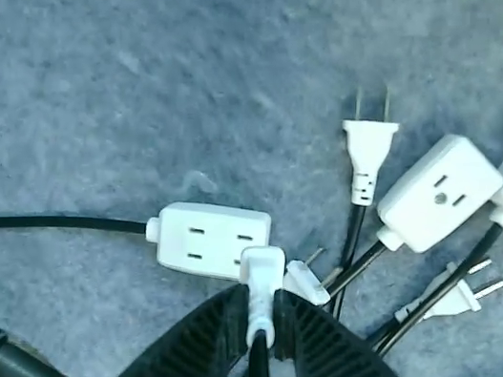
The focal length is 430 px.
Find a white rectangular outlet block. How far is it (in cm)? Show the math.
Pixel: (202, 237)
Edge pixels: (201, 275), (211, 205)
Size in the image = √((211 − 201)² + (275 − 205)²) = 71 px
Real size ≈ 3.2 cm
Distance = focal length × real size ÷ size in the image = 430 × 3.2 ÷ 71 = 19.4 cm
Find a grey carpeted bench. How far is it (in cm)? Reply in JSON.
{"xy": [105, 79], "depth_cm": 19.5}
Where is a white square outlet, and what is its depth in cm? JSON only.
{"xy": [438, 197], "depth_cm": 18.9}
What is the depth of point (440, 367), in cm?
22.7
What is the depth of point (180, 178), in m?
0.20
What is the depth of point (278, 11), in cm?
19.0
